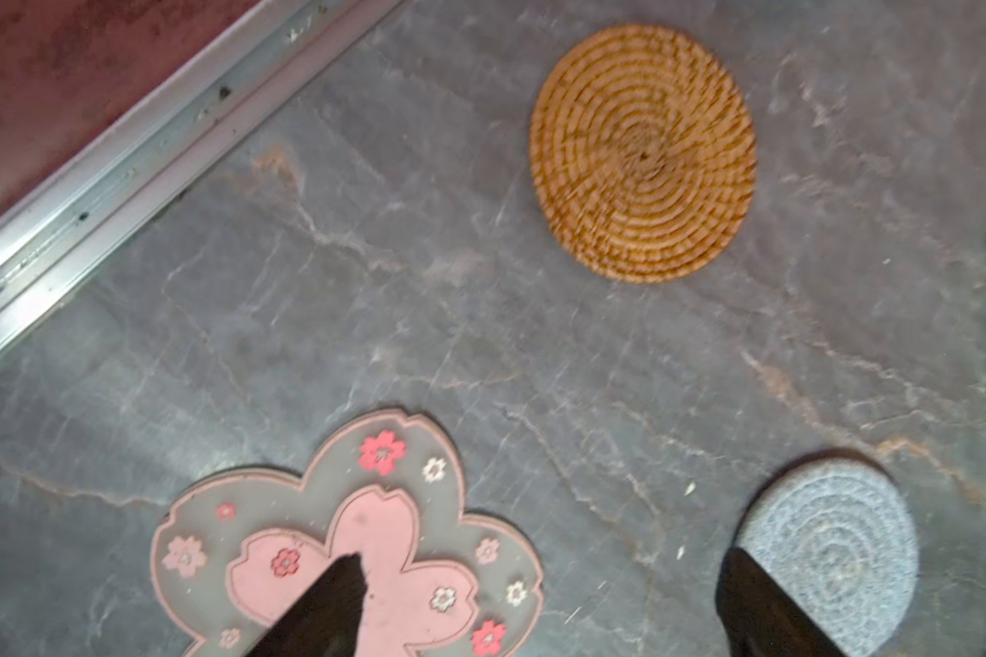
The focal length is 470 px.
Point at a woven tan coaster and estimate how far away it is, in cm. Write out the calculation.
Pixel: (643, 152)
Endpoints: (528, 153), (755, 153)
Apparent span = 755 - 528 = 227 px
Real span ≈ 10.8 cm
Distance from the camera = focal length · real span / apparent span = 470 · 10.8 / 227 = 22.4 cm
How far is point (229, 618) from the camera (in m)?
0.186
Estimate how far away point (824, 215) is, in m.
0.234
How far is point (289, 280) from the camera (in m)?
0.188
